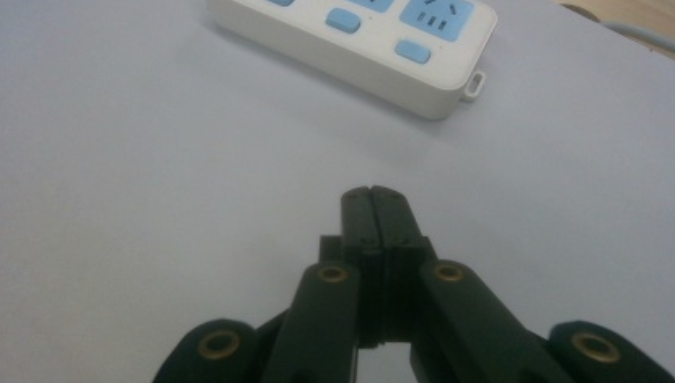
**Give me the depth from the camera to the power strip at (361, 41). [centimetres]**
Estimated at 19.1 centimetres.

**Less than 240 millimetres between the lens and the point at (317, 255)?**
Yes

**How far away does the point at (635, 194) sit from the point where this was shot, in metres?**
Roughly 0.192 metres.

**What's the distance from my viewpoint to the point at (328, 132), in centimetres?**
Roughly 20.2 centimetres.

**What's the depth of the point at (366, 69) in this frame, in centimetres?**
Approximately 19.4 centimetres.

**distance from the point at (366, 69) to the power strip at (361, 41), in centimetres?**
Straight line: 1.5 centimetres.

